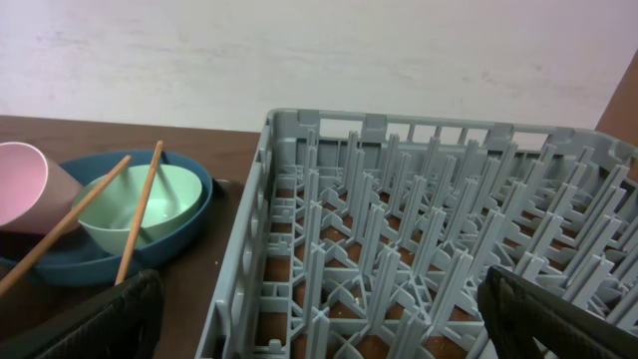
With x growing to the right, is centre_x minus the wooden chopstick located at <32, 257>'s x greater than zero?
yes
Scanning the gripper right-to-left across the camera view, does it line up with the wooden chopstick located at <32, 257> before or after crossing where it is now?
after
